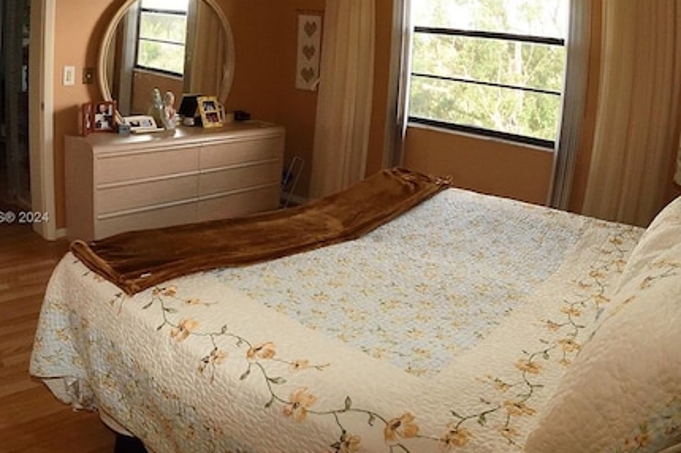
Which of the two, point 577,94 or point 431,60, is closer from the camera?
point 577,94

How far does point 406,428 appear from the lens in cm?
156

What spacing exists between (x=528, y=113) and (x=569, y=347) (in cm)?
285

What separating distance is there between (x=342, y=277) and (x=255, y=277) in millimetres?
293

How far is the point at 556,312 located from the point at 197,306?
1083 mm

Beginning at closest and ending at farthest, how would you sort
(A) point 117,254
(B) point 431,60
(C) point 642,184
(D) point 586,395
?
(D) point 586,395, (A) point 117,254, (C) point 642,184, (B) point 431,60

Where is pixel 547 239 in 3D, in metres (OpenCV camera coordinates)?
(0.84, 0.05, 2.92)

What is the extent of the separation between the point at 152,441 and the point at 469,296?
106 cm

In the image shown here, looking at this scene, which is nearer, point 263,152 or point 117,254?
point 117,254

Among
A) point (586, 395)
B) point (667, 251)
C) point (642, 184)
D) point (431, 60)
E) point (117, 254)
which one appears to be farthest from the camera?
point (431, 60)

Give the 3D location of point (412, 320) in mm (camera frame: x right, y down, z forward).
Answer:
(212, 276, 2107)

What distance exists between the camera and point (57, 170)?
463 centimetres

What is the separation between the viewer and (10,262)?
424 cm

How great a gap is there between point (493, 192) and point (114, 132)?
2477 millimetres

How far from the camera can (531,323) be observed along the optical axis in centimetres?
211

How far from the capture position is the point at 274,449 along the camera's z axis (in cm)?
169

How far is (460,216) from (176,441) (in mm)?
1681

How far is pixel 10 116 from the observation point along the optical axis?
5242mm

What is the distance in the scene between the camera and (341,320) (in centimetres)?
208

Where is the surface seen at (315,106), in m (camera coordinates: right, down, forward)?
(-0.19, -0.92, 5.52)

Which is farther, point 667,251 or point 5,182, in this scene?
point 5,182

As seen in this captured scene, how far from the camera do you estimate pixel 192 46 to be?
508cm

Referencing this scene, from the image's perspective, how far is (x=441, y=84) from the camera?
4912 mm
